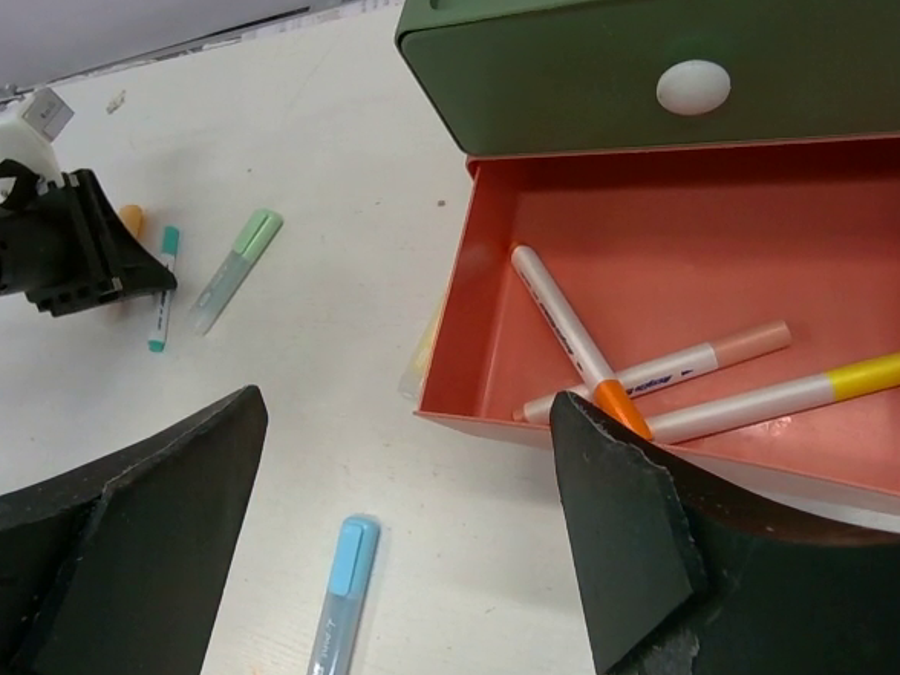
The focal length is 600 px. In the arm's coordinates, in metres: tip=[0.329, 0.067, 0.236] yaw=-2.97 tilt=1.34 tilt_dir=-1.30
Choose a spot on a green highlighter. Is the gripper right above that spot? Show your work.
Green highlighter: pixel (264, 224)
Spot straight below the gripper: (575, 520)
Gap right in the image ≈ -0.228 m
Gap up in the image ≈ 0.244 m
Image right, in the arm's axes = (cos(yaw), sin(yaw)) = (cos(-2.97), sin(-2.97)) = (-0.985, -0.171)
Image up, in the arm's axes = (-sin(yaw), cos(yaw)) = (0.171, -0.985)
Move = gap right × image right + gap up × image up = -0.228 × (-0.985, -0.171) + 0.244 × (0.171, -0.985) = (0.266, -0.201) m
Goal = tip + move = (0.329, 0.067) + (0.266, -0.201) = (0.595, -0.134) m
Distance to move = √(0.266² + (-0.201)²) = 0.333 m
Lined up (within 0.02 m)? 0.333 ≥ 0.02, so no
